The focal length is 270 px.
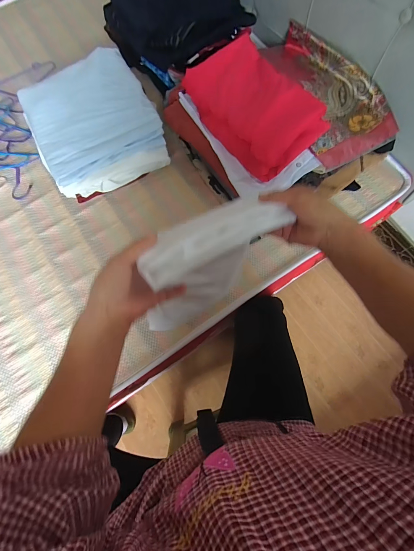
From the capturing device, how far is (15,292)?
0.713 m

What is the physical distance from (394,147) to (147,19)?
739mm

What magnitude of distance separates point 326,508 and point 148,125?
807 mm

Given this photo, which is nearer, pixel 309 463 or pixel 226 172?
pixel 309 463

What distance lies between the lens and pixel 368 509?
0.171 meters

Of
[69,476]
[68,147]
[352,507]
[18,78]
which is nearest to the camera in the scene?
[352,507]

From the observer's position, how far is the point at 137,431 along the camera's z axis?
38.50 inches

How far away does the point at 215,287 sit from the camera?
55.3cm

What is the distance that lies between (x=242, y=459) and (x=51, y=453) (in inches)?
7.02

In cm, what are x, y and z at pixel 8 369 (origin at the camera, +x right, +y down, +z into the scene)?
(-48.7, 23.0, 65.7)

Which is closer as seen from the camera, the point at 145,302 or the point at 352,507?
the point at 352,507

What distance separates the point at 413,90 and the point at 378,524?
79.6cm

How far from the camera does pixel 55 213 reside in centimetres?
78.6

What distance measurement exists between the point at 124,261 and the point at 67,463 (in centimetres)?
20.1

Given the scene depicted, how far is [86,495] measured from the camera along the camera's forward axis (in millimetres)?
246

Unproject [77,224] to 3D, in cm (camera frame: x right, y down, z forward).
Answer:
(-36.8, -14.6, 76.0)

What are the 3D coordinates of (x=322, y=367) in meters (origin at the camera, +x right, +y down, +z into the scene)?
(0.442, 0.351, 1.024)

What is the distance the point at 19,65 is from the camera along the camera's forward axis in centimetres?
97.8

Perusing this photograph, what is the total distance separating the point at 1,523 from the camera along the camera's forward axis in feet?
0.702

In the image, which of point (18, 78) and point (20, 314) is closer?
point (20, 314)

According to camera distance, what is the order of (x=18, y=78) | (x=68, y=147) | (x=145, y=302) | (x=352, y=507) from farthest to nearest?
(x=18, y=78) > (x=68, y=147) > (x=145, y=302) > (x=352, y=507)

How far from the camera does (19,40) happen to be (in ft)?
3.306

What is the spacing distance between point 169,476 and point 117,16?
1.157m
